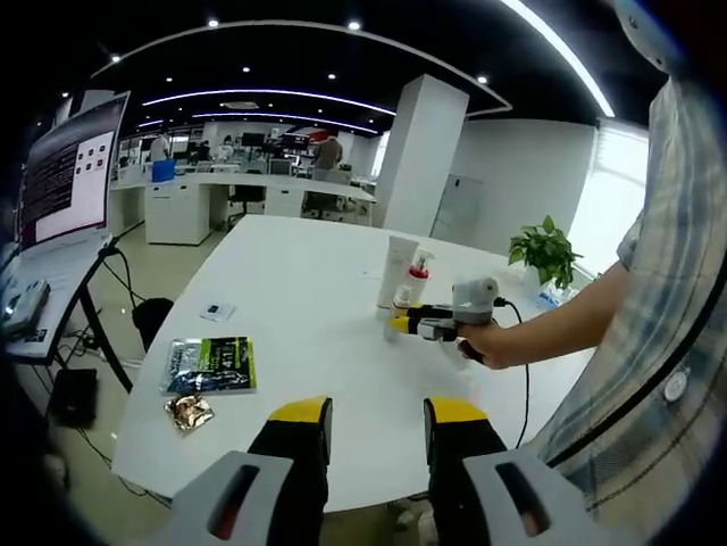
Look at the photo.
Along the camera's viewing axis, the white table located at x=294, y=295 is 0.53 m out.
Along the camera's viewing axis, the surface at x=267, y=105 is 4.23 m out.
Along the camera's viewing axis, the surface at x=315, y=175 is 3.19 m out.
